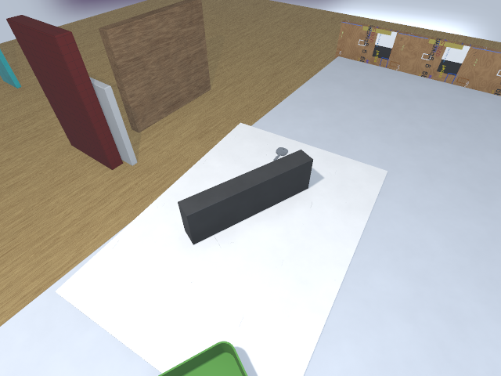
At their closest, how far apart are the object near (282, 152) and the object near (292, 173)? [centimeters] 7.2 cm.
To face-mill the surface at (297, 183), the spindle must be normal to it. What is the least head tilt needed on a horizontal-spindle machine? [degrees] 0 deg.
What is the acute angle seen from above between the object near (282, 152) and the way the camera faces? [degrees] 32 deg.
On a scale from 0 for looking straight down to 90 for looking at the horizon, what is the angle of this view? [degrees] 45 deg.
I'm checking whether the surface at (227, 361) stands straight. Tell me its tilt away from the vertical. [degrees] 90 deg.
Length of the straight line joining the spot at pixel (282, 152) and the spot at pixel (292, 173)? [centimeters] 15.4 cm.
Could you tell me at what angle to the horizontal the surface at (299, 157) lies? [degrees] 0 deg.
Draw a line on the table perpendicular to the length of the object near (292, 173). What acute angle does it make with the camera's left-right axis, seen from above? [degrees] 58 deg.
